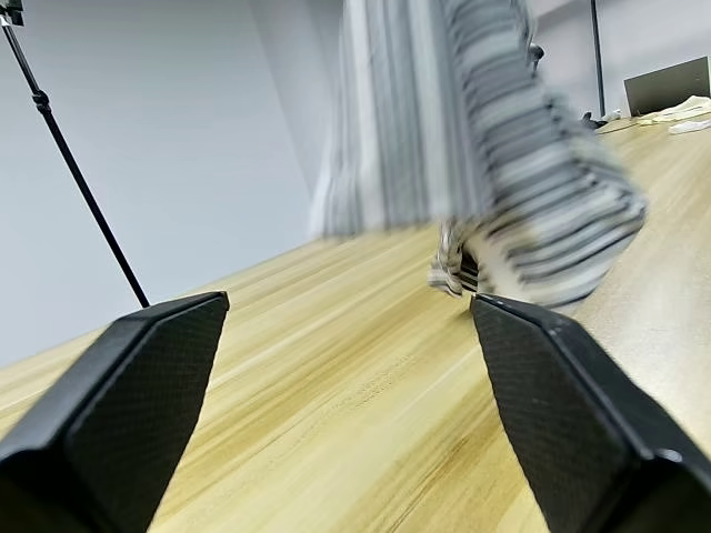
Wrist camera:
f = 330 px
distance camera the spot at (214, 485)
[cm]
22.0 cm

distance camera the spot at (390, 284)
[cm]
48.6 cm

distance camera the spot at (174, 352)
[cm]
7.3 cm

distance camera the spot at (247, 386)
[cm]
32.5 cm

